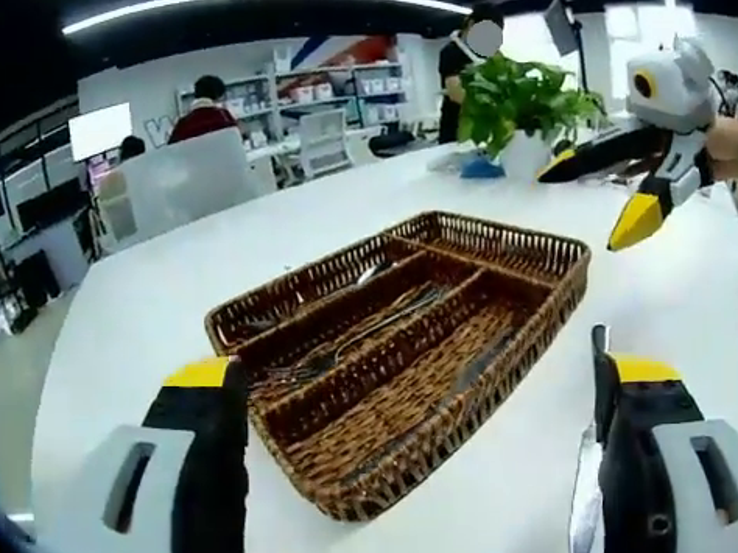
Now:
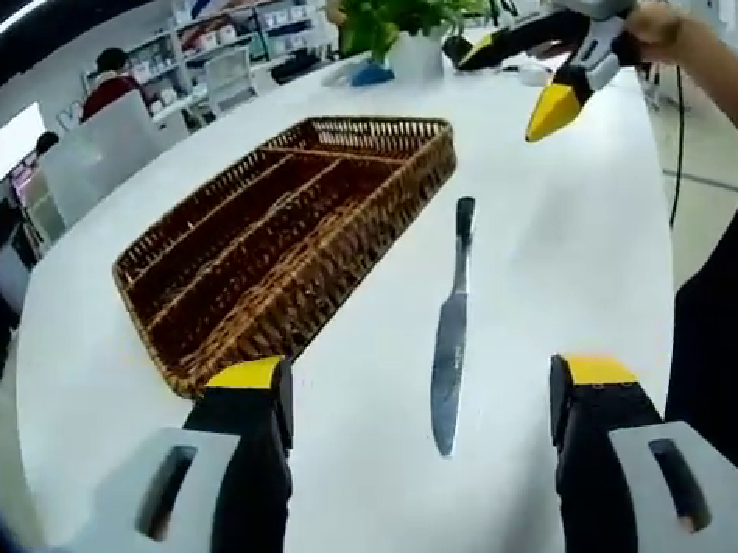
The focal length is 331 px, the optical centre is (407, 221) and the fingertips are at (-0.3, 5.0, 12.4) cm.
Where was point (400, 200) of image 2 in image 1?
[548, 324]
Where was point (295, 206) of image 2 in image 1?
[437, 313]
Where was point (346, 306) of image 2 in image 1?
[489, 422]
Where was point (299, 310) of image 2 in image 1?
[452, 429]
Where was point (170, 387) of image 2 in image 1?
[294, 486]
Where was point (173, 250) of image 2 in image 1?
[287, 326]
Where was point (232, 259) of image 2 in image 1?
[368, 358]
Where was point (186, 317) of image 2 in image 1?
[304, 405]
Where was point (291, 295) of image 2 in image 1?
[452, 417]
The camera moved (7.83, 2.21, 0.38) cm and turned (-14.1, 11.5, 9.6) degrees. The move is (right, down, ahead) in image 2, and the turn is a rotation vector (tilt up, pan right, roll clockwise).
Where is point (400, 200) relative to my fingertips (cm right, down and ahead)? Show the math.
In image 1: (548, 324)
Lens distortion: too large to triangulate
Estimated depth ≈ 28.5 cm
Right of the camera = (x − centre x) × depth ÷ focal length = (400 − 407) × 28.5 ÷ 331 = -0.6 cm
Down from the camera = (y − centre y) × depth ÷ focal length = (200 − 221) × 28.5 ÷ 331 = -1.8 cm
Offset = (right, down, depth) − fingertips = (-0.6, -1.8, 28.5) − (-0.3, 5.0, 12.4) = (-0.3, -6.8, 16.1) cm
Between the fingers? no
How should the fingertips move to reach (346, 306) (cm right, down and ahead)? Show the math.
In image 1: (489, 422)
Lens distortion: too large to triangulate
Estimated depth ≈ 24.0 cm
Right of the camera ≈ -4.6 cm
Down from the camera ≈ 6.3 cm
Offset = (right, down, depth) − fingertips = (-4.6, 6.3, 24.0) − (-0.3, 5.0, 12.4) = (-4.3, 1.3, 11.6) cm
Between the fingers? no
